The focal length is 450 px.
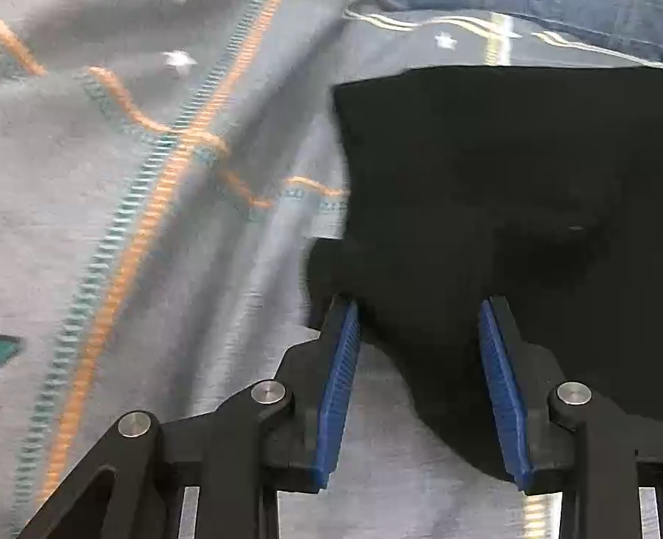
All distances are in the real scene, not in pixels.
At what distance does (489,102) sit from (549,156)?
0.05 metres

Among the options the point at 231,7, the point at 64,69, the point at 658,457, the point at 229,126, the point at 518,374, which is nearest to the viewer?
the point at 658,457

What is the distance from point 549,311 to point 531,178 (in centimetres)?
7.2

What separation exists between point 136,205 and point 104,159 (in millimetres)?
24

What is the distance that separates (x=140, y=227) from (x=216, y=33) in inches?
4.87

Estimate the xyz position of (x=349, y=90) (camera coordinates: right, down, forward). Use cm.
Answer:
(0.9, -11.2, 26.8)

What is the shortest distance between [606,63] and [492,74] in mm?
155

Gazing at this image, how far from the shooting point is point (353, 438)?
17.2 centimetres

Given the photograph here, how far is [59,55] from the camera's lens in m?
0.15

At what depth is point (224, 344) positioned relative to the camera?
0.19 meters

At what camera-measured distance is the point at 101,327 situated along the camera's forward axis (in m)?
0.14

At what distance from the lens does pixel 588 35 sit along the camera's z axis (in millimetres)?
345

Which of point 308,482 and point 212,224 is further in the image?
point 212,224

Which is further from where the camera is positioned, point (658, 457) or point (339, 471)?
point (339, 471)

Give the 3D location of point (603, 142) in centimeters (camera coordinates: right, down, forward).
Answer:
(15.3, -6.9, 21.3)

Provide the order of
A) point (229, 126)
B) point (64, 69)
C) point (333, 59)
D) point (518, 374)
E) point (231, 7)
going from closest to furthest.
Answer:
point (518, 374) → point (64, 69) → point (229, 126) → point (231, 7) → point (333, 59)

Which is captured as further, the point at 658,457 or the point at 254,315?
the point at 254,315

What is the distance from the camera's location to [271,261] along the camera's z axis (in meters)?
0.21

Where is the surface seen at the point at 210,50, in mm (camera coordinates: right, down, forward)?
(-68, -111, 212)

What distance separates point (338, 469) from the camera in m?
0.17

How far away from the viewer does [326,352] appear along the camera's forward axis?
0.10 meters

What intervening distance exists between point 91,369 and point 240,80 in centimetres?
15.7

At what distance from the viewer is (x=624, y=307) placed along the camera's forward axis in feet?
0.57
